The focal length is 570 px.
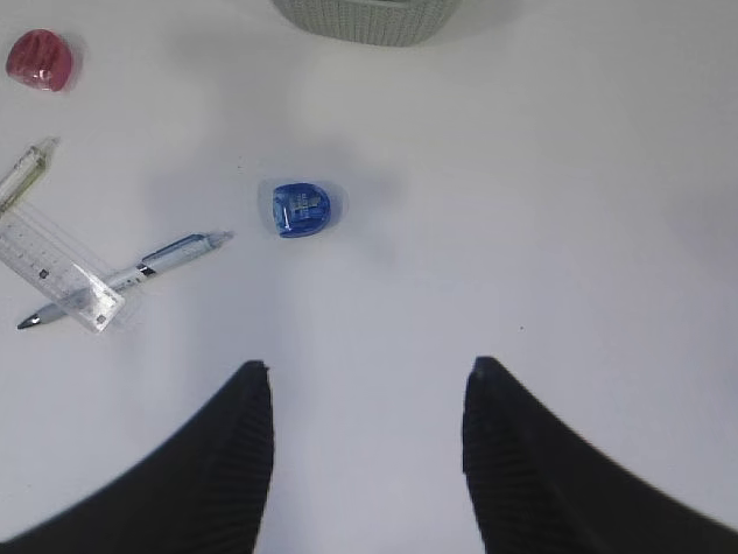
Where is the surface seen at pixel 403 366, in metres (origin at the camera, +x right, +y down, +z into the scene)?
(0.025, 0.063, 0.406)

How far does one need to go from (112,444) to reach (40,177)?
0.193 meters

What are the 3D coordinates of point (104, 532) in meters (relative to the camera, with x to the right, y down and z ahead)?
(-0.029, 0.028, 0.065)

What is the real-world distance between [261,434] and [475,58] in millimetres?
394

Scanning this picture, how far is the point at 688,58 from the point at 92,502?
503 millimetres

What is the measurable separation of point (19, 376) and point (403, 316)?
0.868 ft

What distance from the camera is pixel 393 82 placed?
42.9 centimetres

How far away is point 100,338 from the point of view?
1.306 ft

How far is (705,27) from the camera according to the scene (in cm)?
44.4

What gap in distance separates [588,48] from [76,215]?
40.0 cm

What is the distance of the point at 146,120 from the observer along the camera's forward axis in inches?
16.42

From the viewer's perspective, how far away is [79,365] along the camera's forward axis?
1.298 feet

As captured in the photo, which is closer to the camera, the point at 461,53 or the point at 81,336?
the point at 81,336

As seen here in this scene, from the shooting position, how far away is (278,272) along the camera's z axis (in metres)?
0.409

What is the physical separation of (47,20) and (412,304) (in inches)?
13.49

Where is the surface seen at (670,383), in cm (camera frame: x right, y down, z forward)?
(21.4, 7.5, 41.3)

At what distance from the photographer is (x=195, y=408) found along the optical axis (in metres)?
0.396

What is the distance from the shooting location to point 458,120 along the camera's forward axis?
1.404 feet

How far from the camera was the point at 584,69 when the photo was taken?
0.437 metres

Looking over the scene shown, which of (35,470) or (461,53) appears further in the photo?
(461,53)
